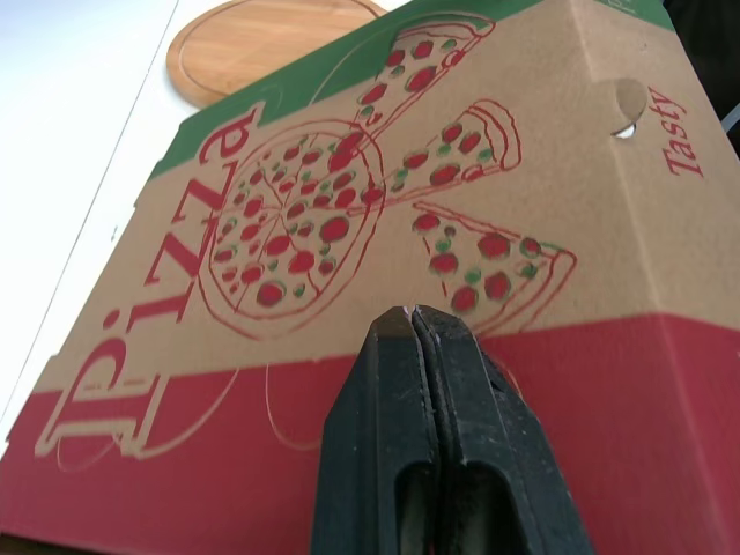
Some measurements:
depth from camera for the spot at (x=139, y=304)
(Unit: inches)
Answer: about 6.8 inches
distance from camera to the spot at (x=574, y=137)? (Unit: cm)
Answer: about 11.2 centimeters
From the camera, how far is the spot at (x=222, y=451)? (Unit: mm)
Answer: about 115 millimeters
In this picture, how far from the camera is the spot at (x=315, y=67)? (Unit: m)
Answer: about 0.201 meters
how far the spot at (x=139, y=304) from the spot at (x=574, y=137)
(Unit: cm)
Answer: about 15.9 centimeters
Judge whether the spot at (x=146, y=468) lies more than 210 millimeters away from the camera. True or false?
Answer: false
